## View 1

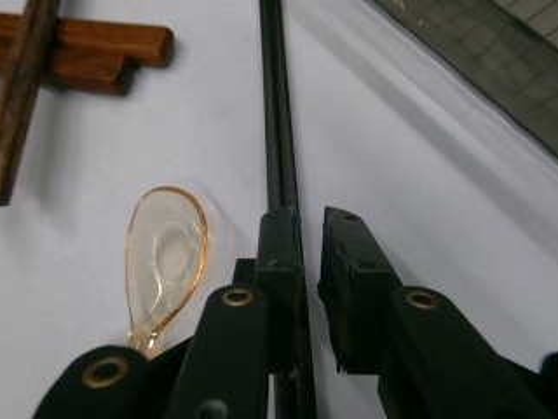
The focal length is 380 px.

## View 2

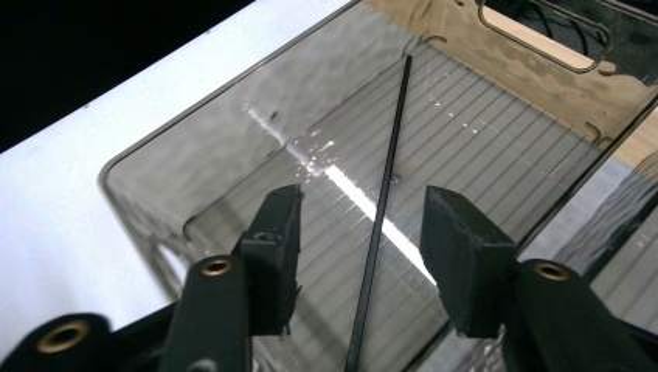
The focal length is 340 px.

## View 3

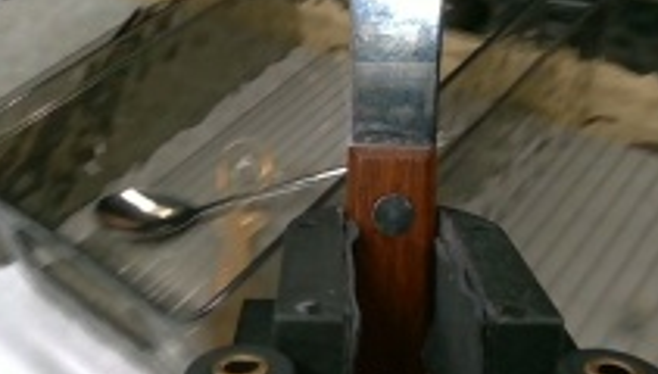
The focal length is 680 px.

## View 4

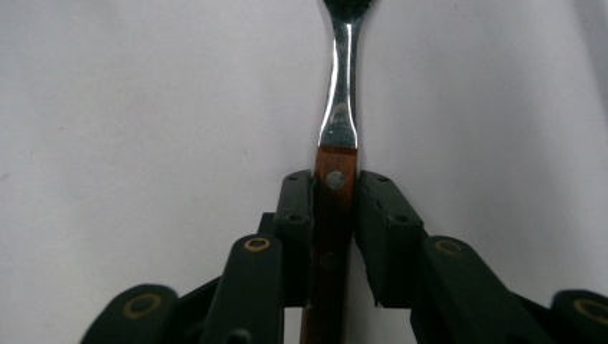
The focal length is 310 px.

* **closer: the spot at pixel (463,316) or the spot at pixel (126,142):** The spot at pixel (463,316).
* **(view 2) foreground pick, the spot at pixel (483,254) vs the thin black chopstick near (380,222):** The spot at pixel (483,254).
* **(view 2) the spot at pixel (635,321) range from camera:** 17 cm.
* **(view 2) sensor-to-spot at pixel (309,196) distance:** 23 cm.
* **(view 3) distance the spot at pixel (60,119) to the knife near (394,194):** 27 cm.
